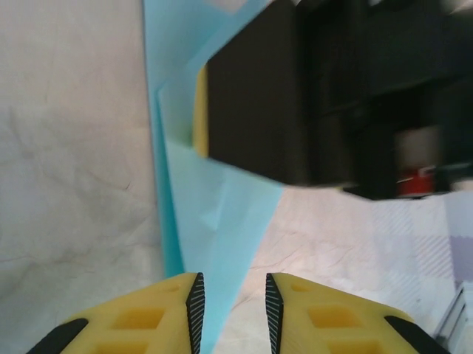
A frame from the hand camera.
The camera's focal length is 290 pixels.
How far back from the lens is the creased light-blue sheet at x=217, y=208? In cm, please. Round it. Answer: About 15 cm from the camera.
